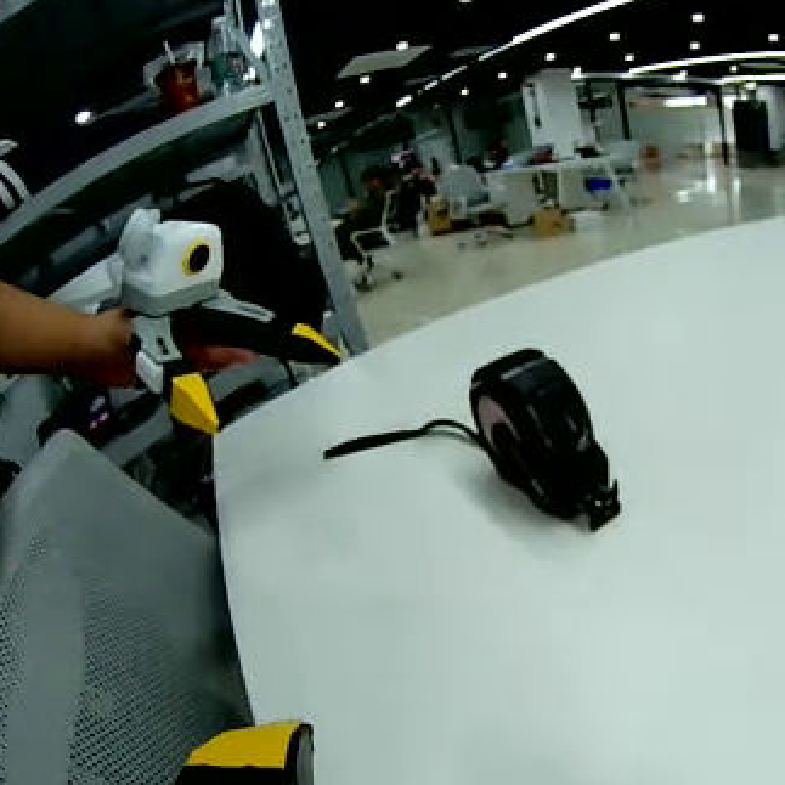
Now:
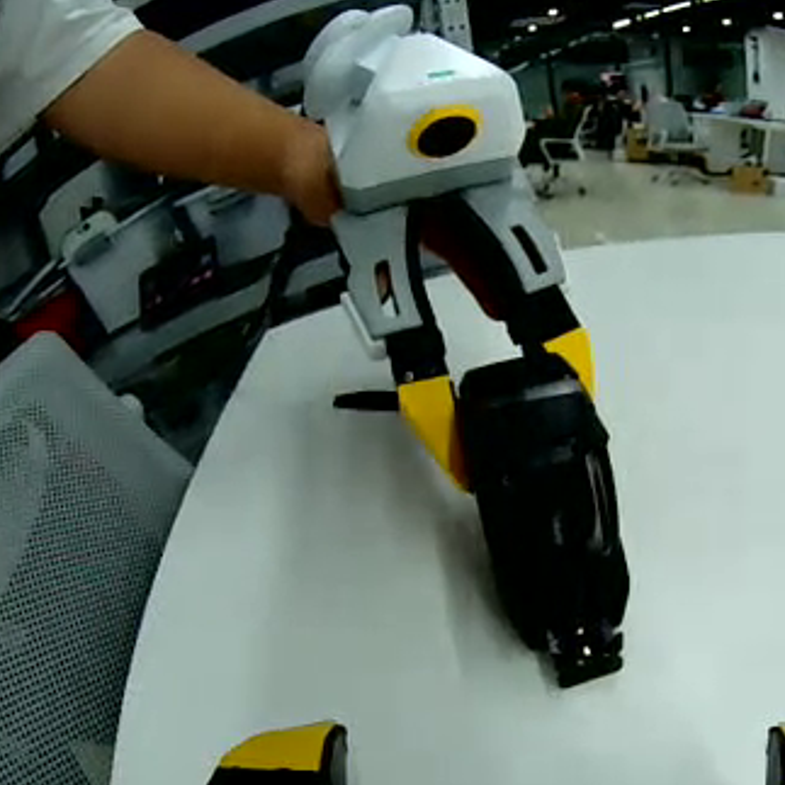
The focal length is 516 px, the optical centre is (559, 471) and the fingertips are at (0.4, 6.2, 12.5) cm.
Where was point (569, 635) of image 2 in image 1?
[585, 499]
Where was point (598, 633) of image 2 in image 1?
[600, 492]
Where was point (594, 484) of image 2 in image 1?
[579, 396]
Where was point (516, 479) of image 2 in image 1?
[539, 410]
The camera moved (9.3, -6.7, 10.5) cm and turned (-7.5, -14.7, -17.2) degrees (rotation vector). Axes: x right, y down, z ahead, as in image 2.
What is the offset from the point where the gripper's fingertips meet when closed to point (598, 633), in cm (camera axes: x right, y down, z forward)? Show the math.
Match in image 1: (600, 492)
Lens distortion: small
Corrected for the turn = (600, 492) rotated by (7.5, 14.7, 17.2) degrees = (739, 457)
Disparity in y = 457 - 633 = -176 px
Pixels from centre = 457 - 471 = -14 px
Depth = (focal length * move down - pixels from centre * move ahead) / disparity = (516 * (-6.7) - (-14) * 10.5) / (-176) = (-3457.2 - (-147)) / (-176) = -3310.2 / (-176) = 18.8 cm
Right of the camera: about 1.5 cm
Down from the camera: about 6.1 cm
From the fingertips = (right, down, depth) - fingertips = (1.5, 6.1, 18.8) - (0.4, 6.2, 12.5) = (1.1, -0.1, 6.3) cm
Would the fingertips close on that exact spot? no
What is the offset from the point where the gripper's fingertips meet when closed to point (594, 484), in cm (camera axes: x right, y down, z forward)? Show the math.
Match in image 1: (579, 396)
Lens distortion: small
Corrected for the turn = (579, 396) rotated by (7.5, 14.7, 17.2) degrees = (751, 351)
Disparity in x = 751 - 594 = 157 px
Pixels from centre = 751 - 559 = 192 px
Depth = (focal length * move right - pixels from centre * move ahead) / disparity = (516 * 9.3 - 192 * 10.5) / 157 = (4798.8 - 2016) / 157 = 2782.8 / 157 = 17.7 cm
Right of the camera = (x - centre x) * depth / focal length = (594 - 559) * 17.7 / 516 = 1.2 cm
Down from the camera = (y - centre y) * depth / focal length = (484 - 471) * 17.7 / 516 = 0.4 cm
From the fingertips = (right, down, depth) - fingertips = (1.2, 0.4, 17.7) - (0.4, 6.2, 12.5) = (0.8, -5.8, 5.2) cm
Would the fingertips close on that exact spot? no
